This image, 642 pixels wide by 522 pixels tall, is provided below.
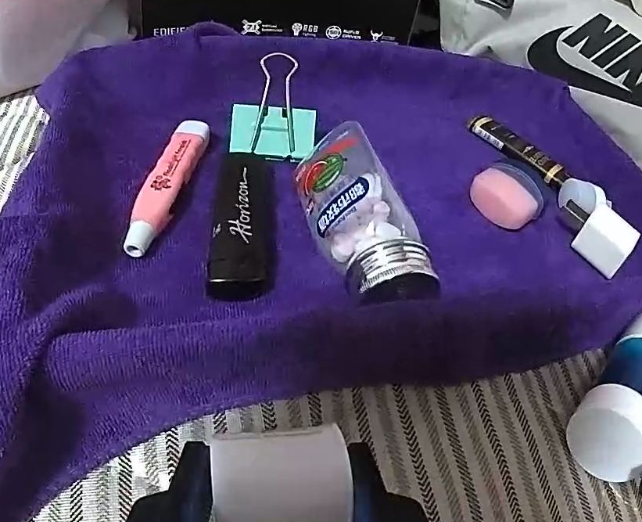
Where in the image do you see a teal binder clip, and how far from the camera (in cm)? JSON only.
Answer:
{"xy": [271, 124], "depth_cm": 23.1}

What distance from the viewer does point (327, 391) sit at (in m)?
0.16

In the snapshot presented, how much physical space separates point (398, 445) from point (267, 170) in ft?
0.43

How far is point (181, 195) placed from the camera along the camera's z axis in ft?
0.68

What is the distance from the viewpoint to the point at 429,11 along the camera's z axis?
0.40m

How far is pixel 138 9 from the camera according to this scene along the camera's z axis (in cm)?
30.9

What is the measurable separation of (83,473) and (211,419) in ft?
0.15

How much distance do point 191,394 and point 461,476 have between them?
93 mm

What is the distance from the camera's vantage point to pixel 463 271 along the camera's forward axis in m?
0.21

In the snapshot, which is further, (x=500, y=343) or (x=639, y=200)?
(x=639, y=200)

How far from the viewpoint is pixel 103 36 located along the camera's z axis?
0.29 m

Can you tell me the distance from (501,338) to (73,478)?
149 mm

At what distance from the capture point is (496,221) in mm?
230

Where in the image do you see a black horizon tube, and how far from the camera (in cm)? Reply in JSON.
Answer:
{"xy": [240, 221], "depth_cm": 18.5}

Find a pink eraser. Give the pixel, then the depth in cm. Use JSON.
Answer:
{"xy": [502, 198], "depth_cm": 22.5}

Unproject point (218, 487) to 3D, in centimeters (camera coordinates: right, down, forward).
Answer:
(-2.2, 4.8, 9.3)

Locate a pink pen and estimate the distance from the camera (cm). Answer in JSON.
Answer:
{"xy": [167, 186], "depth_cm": 19.3}

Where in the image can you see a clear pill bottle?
(357, 206)

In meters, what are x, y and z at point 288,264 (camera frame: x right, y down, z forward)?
(-0.013, 0.001, 0.190)

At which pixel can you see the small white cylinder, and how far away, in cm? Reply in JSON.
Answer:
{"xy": [283, 495], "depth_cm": 9.5}

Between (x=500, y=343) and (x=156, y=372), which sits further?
(x=500, y=343)

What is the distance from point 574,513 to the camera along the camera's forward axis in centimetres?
14.1

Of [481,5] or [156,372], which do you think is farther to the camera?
[481,5]
